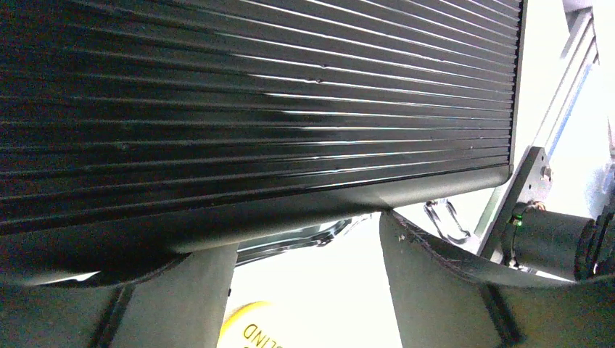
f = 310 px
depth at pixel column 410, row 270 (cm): 10.1
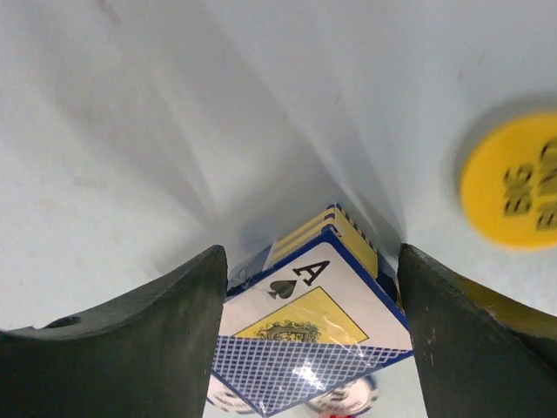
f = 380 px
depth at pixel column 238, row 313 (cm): 14.4
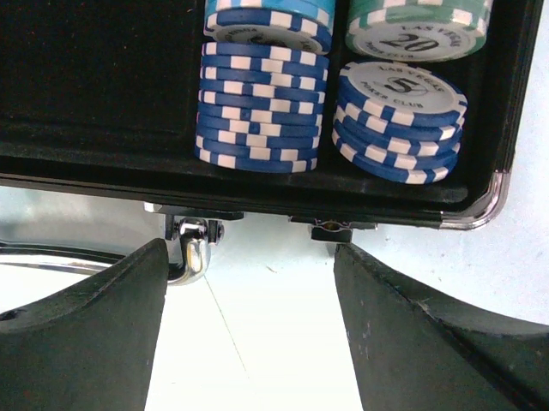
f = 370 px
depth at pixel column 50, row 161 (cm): 11.3
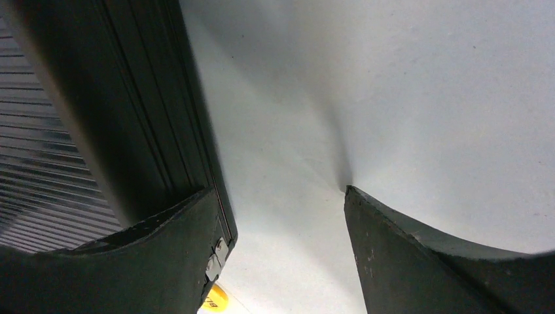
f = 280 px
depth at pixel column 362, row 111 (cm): 12.4
